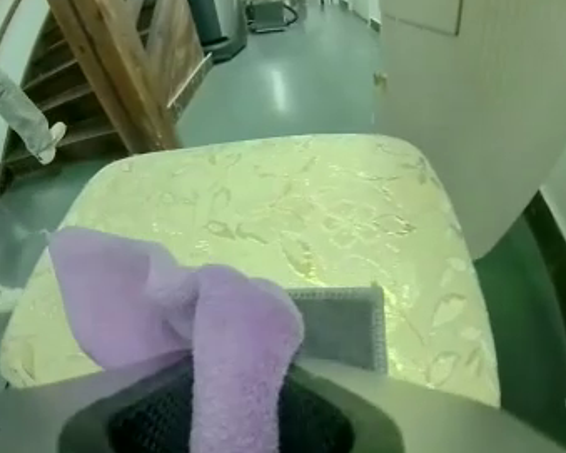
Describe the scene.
A gripper is above a pale yellow-green padded surface with a leafy floral pattern, with a purple cloth and a flat grey piece of fabric in view. Behind it is a shiny greenish floor, with wooden stairs on the left and a pale door or panel on the right. Part of a person's leg and a light shoe can be seen near the stairs.

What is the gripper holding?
It appears to be holding a soft purple cloth.

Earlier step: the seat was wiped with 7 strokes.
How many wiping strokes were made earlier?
The seat was wiped with 7 strokes.

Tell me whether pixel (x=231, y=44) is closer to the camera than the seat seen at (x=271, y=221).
No.

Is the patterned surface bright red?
No, it's pale yellow-green.

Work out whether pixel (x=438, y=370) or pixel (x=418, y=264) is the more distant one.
Pixel (x=418, y=264).

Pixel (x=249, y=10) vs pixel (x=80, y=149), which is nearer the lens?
Pixel (x=80, y=149).

